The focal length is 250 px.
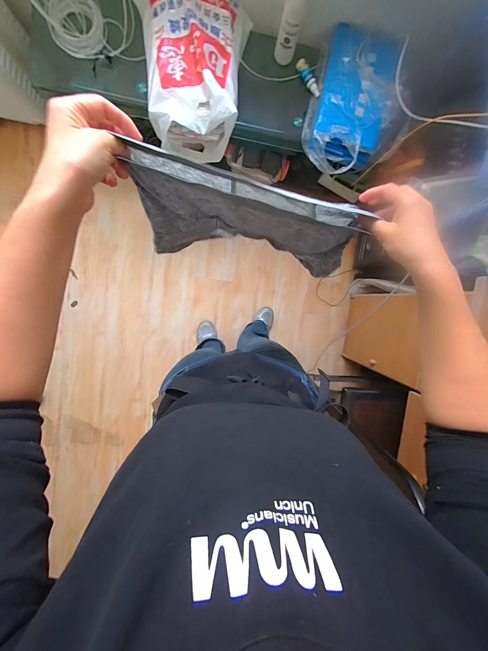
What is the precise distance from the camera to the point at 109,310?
4.040 feet

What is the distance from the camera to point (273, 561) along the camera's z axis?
5.52 inches

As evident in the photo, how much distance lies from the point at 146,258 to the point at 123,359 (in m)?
0.52

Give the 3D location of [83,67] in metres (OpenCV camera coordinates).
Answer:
(-0.492, -0.790, 0.762)

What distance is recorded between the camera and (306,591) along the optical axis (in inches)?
5.22

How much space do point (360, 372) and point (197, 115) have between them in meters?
1.28

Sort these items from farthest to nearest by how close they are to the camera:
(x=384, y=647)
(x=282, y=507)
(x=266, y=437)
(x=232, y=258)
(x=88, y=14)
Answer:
(x=232, y=258), (x=88, y=14), (x=266, y=437), (x=282, y=507), (x=384, y=647)

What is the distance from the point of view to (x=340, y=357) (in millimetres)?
1345

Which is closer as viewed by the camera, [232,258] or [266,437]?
[266,437]

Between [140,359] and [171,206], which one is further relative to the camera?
[140,359]

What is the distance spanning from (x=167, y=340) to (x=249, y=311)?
17.59 inches

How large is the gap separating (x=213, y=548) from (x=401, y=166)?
4.102 feet

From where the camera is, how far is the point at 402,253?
293 mm

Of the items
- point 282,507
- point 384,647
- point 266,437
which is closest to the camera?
point 384,647

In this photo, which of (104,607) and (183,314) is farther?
(183,314)

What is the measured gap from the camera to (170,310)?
1.25 m

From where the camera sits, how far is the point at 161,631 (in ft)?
0.40

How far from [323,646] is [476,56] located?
3.702 ft

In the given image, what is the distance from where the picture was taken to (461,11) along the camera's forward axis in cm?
62.9

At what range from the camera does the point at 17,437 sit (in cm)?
22.1

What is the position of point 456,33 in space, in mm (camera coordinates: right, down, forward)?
(560, -769, 654)

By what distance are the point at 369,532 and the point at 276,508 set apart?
0.201 ft

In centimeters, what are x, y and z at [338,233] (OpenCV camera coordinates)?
(14.5, -14.1, 38.2)
